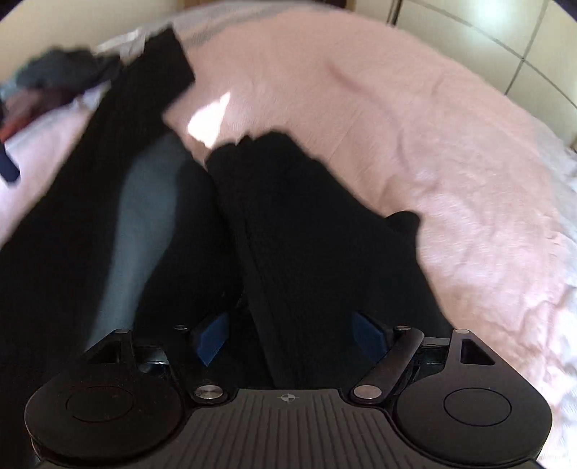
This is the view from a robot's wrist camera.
1. I'd like the distance from the camera to the surface at (x=457, y=160). (Unit: centimeters) Roughly is fine. Return JSON.
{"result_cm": 28}
2. I'd like the distance from the camera to the surface at (x=212, y=385). (Unit: centimeters) Roughly is fine. Return JSON.
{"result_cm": 6}
3. I'd like the distance from the camera to the surface at (x=187, y=31). (Unit: centimeters) Roughly is fine. Return JSON.
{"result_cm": 40}
4. I'd like the distance from the camera to the surface at (x=413, y=352). (Unit: centimeters) Roughly is fine. Return JSON.
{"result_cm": 8}
5. I'd like the distance from the camera to the surface at (x=331, y=428). (Unit: centimeters) Roughly is fine. Return JSON.
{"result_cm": 5}
6. I'd like the distance from the camera to the surface at (x=185, y=384). (Unit: centimeters) Roughly is fine. Return JSON.
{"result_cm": 6}
7. How far would I have to move to get from the surface at (x=448, y=381) to the surface at (x=413, y=352) in a straight line (centimeters)? Roughly is fine. Return JSON.
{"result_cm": 2}
